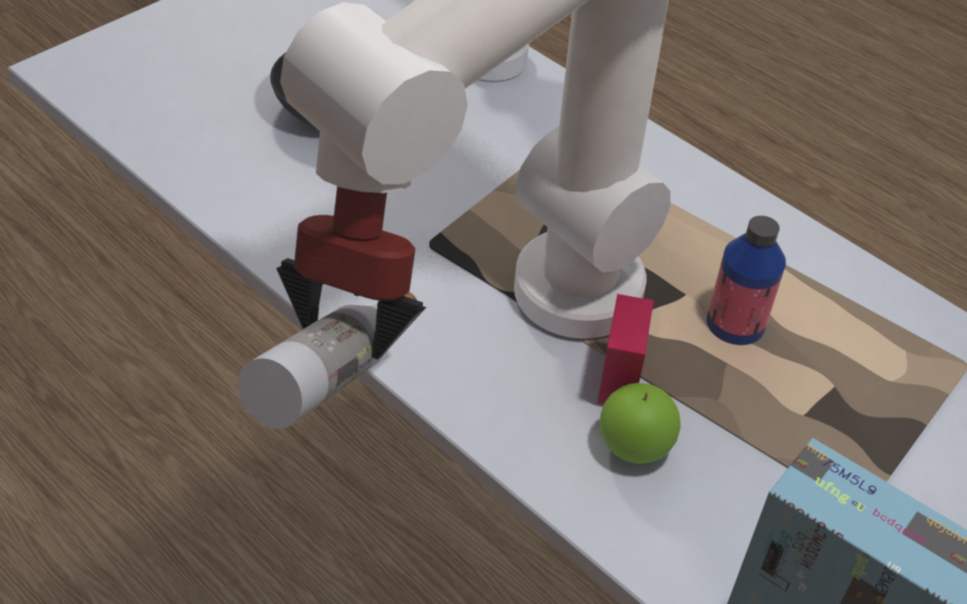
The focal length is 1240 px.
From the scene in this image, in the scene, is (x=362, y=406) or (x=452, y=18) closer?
(x=452, y=18)

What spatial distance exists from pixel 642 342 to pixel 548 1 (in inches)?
13.60

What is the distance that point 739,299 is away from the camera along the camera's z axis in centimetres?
121.9

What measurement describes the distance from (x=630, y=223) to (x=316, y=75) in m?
0.355

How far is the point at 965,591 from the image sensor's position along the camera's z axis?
2.724 feet

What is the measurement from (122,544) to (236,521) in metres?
0.184

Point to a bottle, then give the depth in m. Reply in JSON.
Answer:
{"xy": [747, 284], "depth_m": 1.202}

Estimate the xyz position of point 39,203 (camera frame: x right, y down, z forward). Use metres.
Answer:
(-0.913, -0.203, 2.546)

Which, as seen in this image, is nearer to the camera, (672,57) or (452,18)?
(452,18)

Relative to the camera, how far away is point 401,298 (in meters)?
1.038

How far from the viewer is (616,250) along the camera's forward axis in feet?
3.884

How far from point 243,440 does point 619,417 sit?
1177mm

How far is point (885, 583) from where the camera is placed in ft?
2.798

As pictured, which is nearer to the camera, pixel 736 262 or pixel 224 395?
pixel 736 262

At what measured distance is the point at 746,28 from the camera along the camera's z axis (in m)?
3.107

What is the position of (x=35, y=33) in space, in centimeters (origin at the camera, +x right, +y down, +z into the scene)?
(-106.8, -64.0, 294.9)

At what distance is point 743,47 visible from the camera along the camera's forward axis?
3.050 meters

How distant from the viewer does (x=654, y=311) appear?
1292mm
